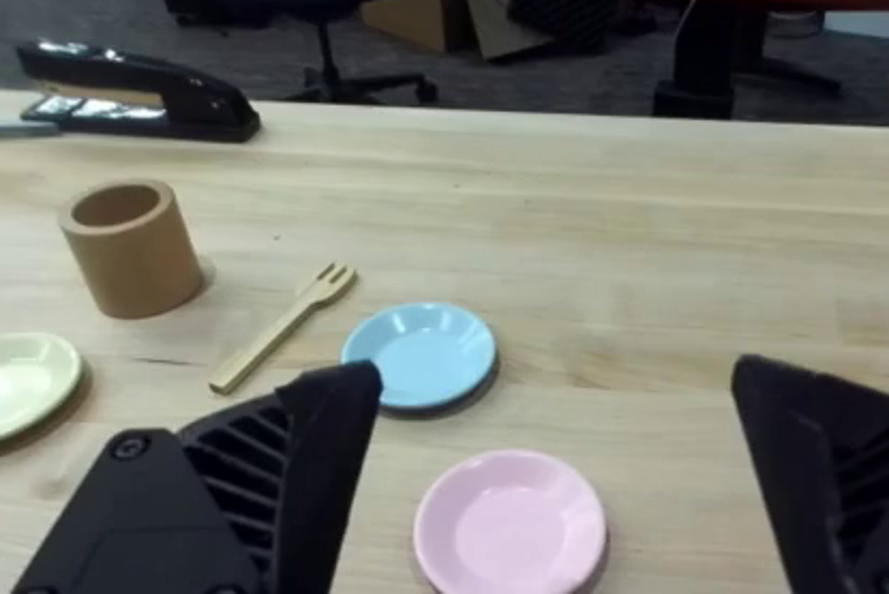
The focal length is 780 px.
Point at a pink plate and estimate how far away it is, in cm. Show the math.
Pixel: (508, 526)
Edges: (414, 528), (607, 528)
Size in pixels = 607 - 414 = 193 px
Real size: about 7.9 cm
Distance = focal length * real size / size in pixels = 780 * 7.9 / 193 = 31.9 cm
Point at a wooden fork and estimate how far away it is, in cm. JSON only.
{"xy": [285, 327], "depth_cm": 42.9}
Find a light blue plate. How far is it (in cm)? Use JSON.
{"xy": [418, 354], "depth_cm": 41.0}
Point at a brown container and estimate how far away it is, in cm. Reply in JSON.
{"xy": [129, 247], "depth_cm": 41.6}
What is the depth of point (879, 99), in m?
2.580
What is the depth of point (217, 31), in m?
3.110
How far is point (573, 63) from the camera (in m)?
2.889
